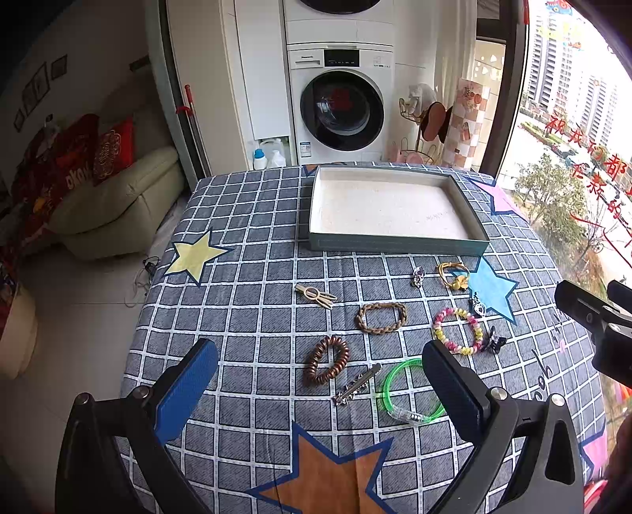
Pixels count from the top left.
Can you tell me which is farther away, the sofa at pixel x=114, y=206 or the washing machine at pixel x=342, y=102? The washing machine.
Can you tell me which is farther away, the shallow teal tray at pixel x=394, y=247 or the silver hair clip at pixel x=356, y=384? The shallow teal tray.
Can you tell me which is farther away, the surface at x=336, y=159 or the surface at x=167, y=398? The surface at x=336, y=159.
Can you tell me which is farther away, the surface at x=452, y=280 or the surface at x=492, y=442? The surface at x=452, y=280.
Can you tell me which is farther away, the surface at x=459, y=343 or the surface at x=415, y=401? The surface at x=459, y=343.
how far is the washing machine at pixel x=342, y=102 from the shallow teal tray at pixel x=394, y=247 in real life 115.9 centimeters.
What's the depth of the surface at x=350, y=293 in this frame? 31.5 centimeters.
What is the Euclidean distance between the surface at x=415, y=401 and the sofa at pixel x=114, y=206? 124.5 centimeters.
